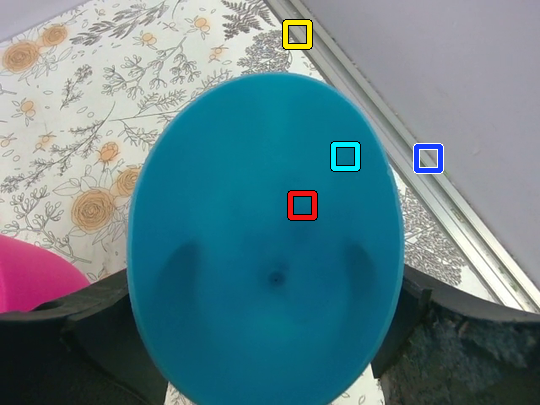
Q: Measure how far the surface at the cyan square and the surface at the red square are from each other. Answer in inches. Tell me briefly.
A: About 1.0 in apart.
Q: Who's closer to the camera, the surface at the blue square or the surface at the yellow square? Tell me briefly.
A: The surface at the blue square.
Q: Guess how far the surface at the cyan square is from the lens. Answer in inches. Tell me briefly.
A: Depth: 3.8 in.
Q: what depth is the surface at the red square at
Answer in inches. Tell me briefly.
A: 4.5 in.
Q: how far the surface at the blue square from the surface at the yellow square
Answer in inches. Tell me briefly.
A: roughly 7.2 in
